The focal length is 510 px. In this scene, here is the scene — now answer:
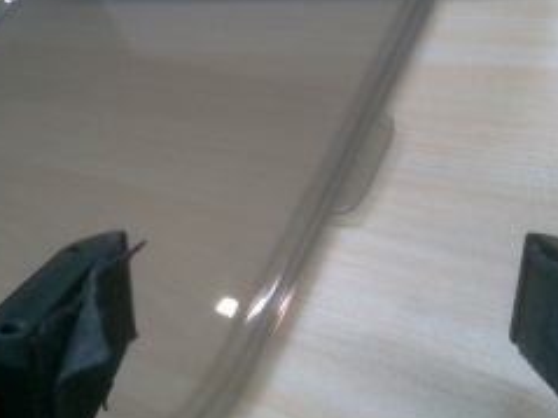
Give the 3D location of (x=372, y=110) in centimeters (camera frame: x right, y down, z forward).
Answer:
(3.5, -3.7, 19.4)

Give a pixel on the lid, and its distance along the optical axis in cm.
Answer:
(120,166), 22.3 cm

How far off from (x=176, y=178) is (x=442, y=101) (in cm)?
10.7

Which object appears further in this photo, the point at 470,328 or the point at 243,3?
the point at 243,3

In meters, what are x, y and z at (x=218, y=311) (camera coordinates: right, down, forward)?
(-0.020, 0.034, 0.166)

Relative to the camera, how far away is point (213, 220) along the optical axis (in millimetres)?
189

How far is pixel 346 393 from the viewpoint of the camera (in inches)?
5.47

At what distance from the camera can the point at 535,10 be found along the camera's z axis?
7.69 inches

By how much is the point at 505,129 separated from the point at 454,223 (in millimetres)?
40

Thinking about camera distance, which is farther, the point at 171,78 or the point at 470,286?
the point at 171,78

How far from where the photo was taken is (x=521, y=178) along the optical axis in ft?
0.519

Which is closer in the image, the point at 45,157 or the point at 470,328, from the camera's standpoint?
the point at 470,328

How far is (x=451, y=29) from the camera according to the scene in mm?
204

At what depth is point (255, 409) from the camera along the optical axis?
0.474 feet

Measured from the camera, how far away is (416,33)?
0.688 feet

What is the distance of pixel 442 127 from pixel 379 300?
6.8 centimetres

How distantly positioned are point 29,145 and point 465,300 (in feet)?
0.716

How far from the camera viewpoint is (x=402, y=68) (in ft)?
0.660
